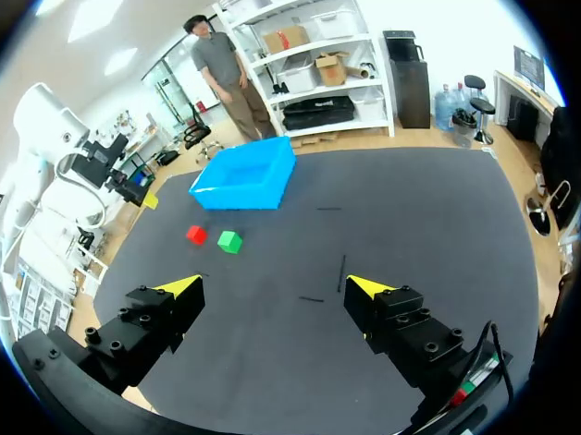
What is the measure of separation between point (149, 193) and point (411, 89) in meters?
1.914

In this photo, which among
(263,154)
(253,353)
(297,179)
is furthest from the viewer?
(263,154)

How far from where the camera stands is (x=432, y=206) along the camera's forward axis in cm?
26.8

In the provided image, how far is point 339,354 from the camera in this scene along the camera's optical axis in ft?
0.637

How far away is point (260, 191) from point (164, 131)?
4379mm

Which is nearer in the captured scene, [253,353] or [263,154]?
[253,353]

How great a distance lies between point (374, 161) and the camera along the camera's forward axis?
38.3cm

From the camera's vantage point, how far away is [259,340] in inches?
9.33

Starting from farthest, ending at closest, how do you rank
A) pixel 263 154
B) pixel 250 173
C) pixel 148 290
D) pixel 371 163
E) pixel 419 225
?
pixel 250 173, pixel 263 154, pixel 371 163, pixel 419 225, pixel 148 290

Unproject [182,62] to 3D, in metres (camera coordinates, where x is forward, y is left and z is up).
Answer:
(2.523, 2.110, 3.103)

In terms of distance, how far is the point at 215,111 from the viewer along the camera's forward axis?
11.396 ft

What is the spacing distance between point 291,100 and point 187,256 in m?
2.026

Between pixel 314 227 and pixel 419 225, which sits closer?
pixel 419 225

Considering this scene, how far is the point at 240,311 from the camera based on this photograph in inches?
10.89

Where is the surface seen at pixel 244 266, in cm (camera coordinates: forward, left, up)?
(33.2, 8.0, -8.7)

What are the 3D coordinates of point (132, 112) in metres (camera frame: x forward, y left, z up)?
(2.637, 3.273, 2.196)

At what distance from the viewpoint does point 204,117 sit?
357.6 cm

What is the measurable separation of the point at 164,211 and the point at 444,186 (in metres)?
0.781

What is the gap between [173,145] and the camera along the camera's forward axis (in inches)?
132.83

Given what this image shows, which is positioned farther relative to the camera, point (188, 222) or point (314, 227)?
point (188, 222)

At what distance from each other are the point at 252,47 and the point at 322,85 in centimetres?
83.9

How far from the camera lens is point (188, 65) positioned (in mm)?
2590

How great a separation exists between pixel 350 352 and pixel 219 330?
0.200m
